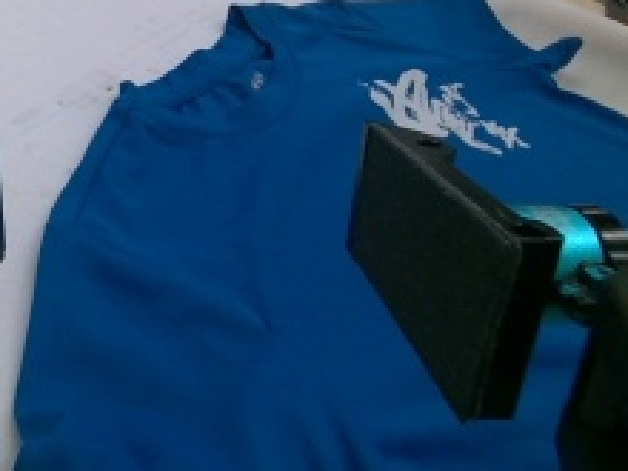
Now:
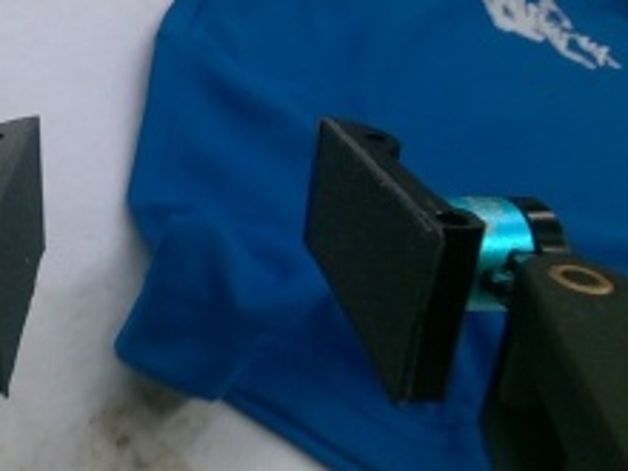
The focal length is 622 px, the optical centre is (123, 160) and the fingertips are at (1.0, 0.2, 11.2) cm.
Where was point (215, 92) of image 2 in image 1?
[104, 276]
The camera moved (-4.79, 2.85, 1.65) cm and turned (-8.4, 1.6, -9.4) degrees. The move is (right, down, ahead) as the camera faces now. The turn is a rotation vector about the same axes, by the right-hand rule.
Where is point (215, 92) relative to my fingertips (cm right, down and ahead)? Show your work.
Same point in image 1: (104, 276)
Lens distortion: small
Without the rotation = (104, 276) rotated by (8.4, -1.6, 9.4) degrees = (76, 178)
Shift in x = 76 - 215 = -139 px
Pixels from centre = 76 - 123 = -47 px
Depth = (focal length × move right - pixels from centre × move ahead) / shift = (622 × (-4.79) - (-47) × 1.65) / (-139) = (-2979.38 - (-77.55)) / (-139) = -2901.83 / (-139) = 20.9 cm
Right of the camera = (x - centre x) × depth / focal length = (215 - 123) × 20.9 / 622 = 3.1 cm
Down from the camera = (y - centre y) × depth / focal length = (92 - 160) × 20.9 / 622 = -2.3 cm
Offset = (right, down, depth) - fingertips = (3.1, -2.3, 20.9) - (1.0, 0.2, 11.2) = (2.1, -2.5, 9.7) cm
Is that point where the fingertips would close? no
